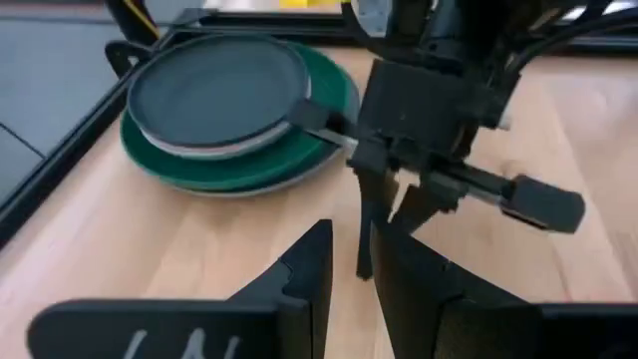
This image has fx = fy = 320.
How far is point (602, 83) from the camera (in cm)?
41.1
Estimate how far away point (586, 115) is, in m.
0.378
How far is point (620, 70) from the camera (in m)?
0.427
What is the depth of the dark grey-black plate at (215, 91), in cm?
35.8
